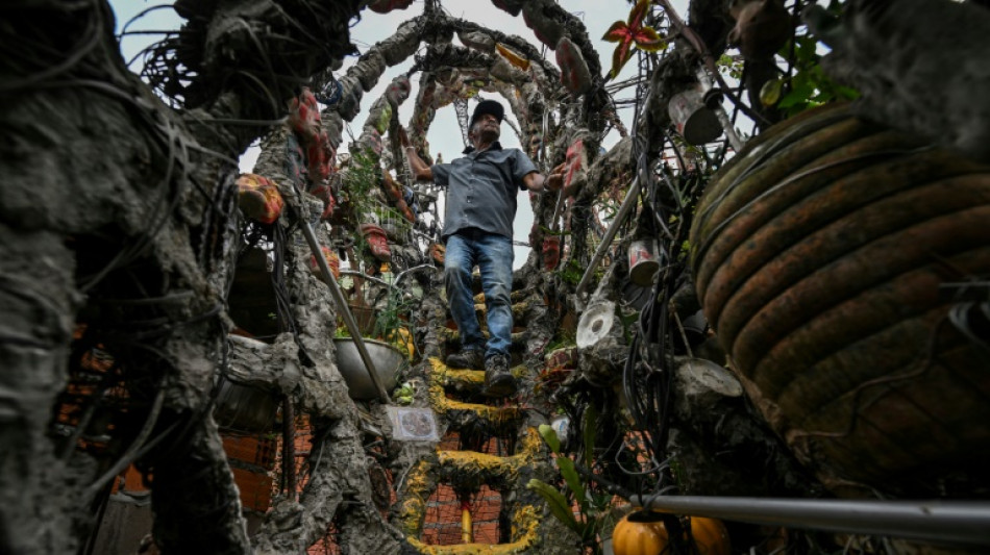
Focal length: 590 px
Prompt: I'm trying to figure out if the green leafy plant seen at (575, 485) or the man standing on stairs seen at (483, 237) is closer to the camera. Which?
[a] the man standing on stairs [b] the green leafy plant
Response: b

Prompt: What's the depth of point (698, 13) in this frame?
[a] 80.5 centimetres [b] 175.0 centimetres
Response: b

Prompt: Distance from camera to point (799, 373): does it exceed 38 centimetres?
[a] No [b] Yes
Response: b

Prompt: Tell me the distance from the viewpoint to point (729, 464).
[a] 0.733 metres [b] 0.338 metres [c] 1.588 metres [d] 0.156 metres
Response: c

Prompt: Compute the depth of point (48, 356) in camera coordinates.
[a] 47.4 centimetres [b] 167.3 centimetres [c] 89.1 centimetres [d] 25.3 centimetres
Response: c

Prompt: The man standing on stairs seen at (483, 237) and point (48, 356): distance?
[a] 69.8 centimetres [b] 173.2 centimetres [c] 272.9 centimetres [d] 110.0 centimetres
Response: c

